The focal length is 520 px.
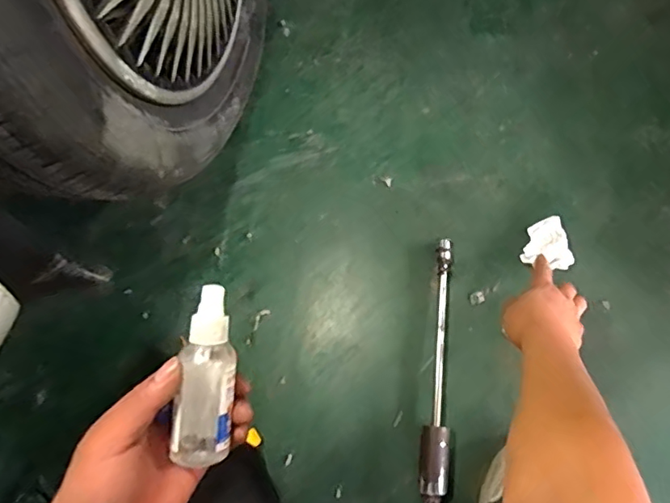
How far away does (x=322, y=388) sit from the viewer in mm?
737

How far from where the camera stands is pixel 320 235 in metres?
0.799

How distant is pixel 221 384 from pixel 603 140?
0.668 metres

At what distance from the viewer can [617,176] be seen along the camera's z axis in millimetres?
735

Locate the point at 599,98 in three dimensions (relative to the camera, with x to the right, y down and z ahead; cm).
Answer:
(42.3, -24.6, 77.7)

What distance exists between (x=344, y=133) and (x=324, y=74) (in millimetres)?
114

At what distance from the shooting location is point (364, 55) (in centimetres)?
86.9

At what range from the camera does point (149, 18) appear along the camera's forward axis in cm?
55.8

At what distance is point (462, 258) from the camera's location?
745 mm

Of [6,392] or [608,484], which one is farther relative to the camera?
[6,392]

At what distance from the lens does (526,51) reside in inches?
32.22

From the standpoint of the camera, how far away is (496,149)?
0.792 metres

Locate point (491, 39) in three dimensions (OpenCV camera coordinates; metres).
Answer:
(0.262, -0.353, 0.833)

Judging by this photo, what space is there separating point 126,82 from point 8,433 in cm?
53.0

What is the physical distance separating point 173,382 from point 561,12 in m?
0.812

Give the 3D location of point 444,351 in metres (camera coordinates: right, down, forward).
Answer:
(0.156, 0.139, 0.718)

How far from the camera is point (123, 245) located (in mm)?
847

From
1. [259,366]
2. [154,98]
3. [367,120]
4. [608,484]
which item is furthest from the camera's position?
[367,120]

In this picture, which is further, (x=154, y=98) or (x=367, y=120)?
(x=367, y=120)

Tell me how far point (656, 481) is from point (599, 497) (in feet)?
1.421

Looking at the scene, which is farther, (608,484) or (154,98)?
(154,98)

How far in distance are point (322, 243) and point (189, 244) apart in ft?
0.664

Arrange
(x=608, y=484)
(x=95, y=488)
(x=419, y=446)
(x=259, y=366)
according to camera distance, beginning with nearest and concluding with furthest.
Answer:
(x=608, y=484) < (x=95, y=488) < (x=419, y=446) < (x=259, y=366)
